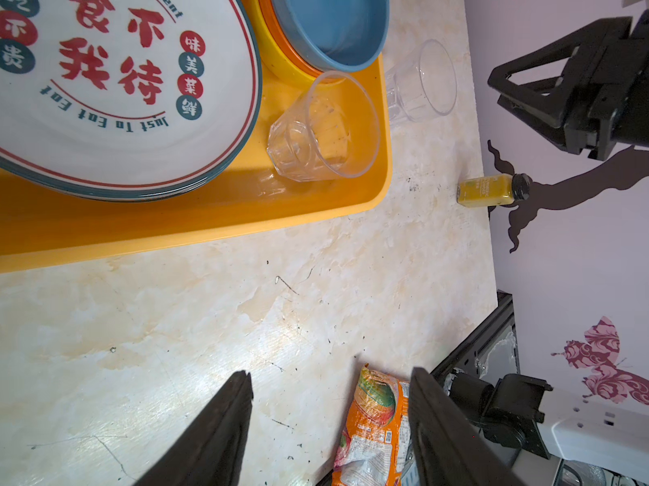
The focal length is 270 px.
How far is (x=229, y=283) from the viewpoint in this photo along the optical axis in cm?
26.5

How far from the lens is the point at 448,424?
0.07 meters

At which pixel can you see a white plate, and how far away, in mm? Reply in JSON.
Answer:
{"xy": [102, 105], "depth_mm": 182}

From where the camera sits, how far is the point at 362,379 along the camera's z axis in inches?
13.84

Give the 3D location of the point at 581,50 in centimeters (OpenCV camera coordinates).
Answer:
(19.0, -13.3, 19.3)

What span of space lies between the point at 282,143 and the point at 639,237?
65.9 cm

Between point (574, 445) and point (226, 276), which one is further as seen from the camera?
point (574, 445)

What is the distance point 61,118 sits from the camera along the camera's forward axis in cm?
17.0

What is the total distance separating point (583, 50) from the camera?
19.3 centimetres

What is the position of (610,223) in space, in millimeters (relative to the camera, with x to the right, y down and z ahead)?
(545, -35, 512)

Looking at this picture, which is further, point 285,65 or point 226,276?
point 226,276

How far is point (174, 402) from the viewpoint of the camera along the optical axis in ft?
0.78

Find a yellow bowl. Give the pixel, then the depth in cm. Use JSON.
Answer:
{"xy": [272, 63], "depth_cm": 23.8}

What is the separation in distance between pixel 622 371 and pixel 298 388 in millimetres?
682

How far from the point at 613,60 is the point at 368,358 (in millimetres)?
360

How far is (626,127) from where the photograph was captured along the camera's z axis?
193mm

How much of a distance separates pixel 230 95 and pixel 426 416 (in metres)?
0.24

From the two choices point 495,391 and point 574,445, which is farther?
point 495,391

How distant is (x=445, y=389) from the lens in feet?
1.54
